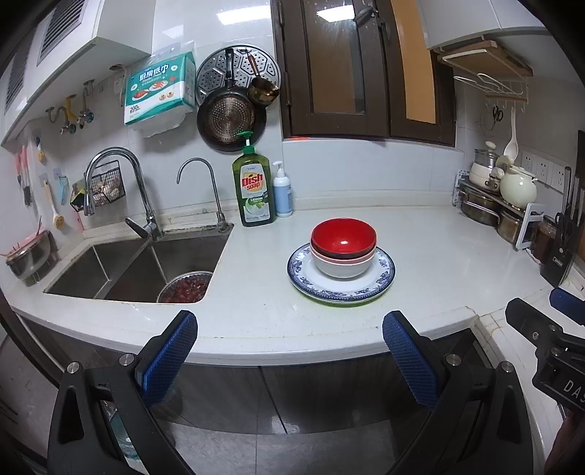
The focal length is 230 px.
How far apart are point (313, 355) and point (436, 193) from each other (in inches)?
31.72

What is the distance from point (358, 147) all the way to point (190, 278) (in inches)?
28.64

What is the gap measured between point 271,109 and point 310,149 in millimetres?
186

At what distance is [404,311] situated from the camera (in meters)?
0.346

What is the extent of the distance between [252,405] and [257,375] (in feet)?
0.676

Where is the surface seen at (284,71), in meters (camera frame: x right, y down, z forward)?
(-0.019, -0.598, 0.590)

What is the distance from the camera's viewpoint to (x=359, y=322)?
1.114ft

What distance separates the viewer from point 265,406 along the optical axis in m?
0.463

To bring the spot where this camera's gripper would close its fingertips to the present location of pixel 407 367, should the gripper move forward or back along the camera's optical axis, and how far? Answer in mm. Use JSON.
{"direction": "back", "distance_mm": 54}

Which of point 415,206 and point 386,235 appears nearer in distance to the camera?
point 386,235

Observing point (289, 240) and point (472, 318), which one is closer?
point (472, 318)

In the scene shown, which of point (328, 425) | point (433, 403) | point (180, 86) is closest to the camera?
point (433, 403)

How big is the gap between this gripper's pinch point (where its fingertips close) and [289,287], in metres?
0.306

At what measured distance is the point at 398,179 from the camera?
736mm

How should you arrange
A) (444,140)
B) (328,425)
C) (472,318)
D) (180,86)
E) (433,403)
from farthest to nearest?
(444,140) → (328,425) → (180,86) → (472,318) → (433,403)

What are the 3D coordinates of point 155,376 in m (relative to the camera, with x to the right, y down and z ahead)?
(-0.050, 0.047, 0.062)

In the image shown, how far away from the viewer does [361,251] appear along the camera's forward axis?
14.14 inches

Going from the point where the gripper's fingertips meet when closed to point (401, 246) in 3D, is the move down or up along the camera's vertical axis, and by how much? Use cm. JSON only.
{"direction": "up", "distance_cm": 3.9}

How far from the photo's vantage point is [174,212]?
2.509ft

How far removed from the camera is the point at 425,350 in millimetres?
69

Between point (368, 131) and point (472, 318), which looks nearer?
point (472, 318)

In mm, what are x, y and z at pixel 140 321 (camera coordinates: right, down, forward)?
(-296, 145, 356)

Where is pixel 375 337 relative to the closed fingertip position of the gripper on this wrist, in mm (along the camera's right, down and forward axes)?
(132, 102, 180)

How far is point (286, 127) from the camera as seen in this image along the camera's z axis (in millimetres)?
696

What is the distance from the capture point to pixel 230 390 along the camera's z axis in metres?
0.394

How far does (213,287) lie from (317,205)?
1.551ft

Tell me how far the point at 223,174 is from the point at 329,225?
1.480 ft
